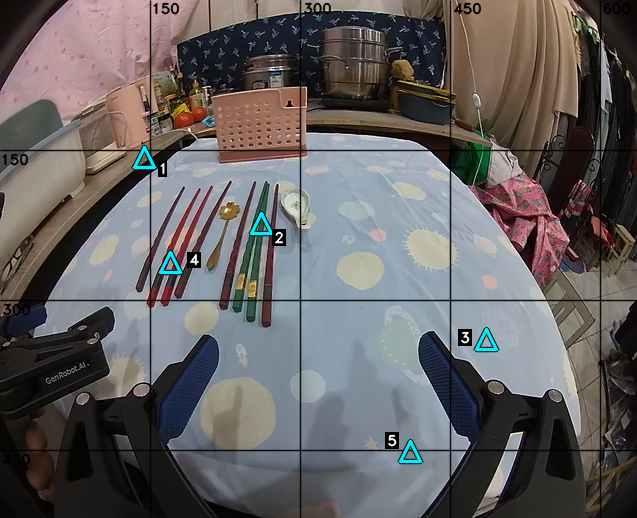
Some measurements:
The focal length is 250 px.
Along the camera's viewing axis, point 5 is 11.8 centimeters out.
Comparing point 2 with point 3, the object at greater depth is point 2.
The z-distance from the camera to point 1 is 46.1 centimeters.
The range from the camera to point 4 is 24.4 centimeters.
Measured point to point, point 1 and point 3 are 74.2 centimeters apart.
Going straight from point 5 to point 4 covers 28.8 centimeters.
